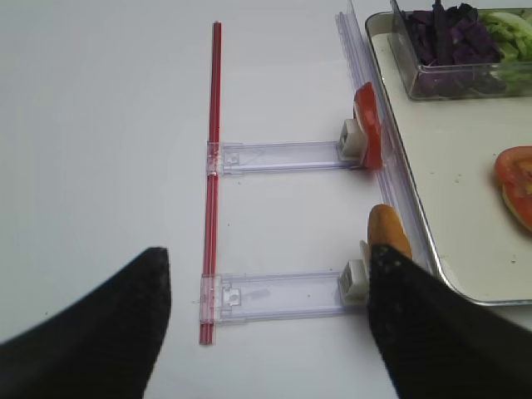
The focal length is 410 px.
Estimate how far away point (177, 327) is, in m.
0.32
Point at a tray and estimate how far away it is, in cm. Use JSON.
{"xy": [480, 249], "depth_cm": 35.5}
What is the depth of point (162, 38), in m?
0.52
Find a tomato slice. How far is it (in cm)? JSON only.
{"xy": [366, 114], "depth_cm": 36.4}
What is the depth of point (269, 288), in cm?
33.8
